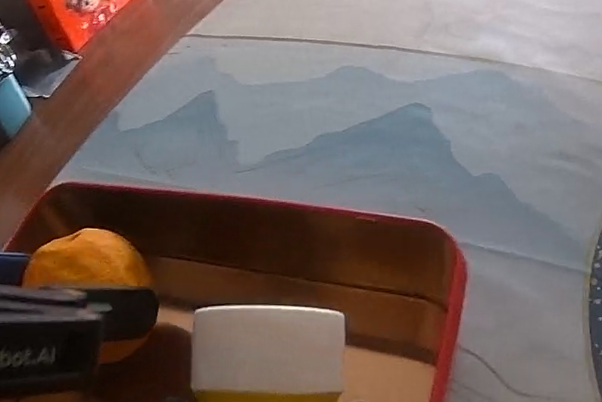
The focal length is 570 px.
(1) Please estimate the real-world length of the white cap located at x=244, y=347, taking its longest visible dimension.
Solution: 36 mm
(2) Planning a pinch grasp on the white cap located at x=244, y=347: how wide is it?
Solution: 19 mm
